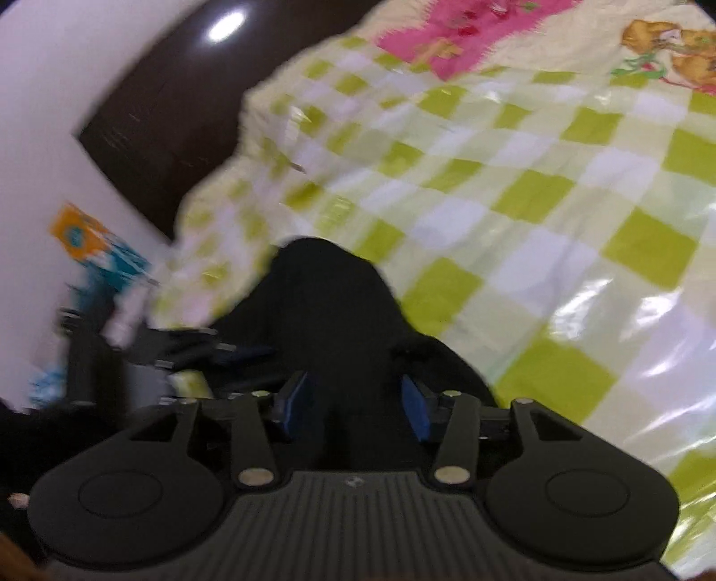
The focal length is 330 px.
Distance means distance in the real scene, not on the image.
distance the point at <277, 209> to the point at <223, 276> - 147 millimeters.
distance the point at <477, 101> to the point at <572, 346> - 340 millimeters.
distance the point at <117, 132> to the point at <288, 511> - 1091 millimeters.
larger camera distance the point at <477, 101> or the point at <223, 276> - The point at <223, 276>.
depth of the point at <572, 346> - 147 millimeters.
the point at <277, 209> distance to camera - 526 millimeters.
proximity winner the point at <117, 132> vs the point at <331, 190> - The point at <331, 190>.
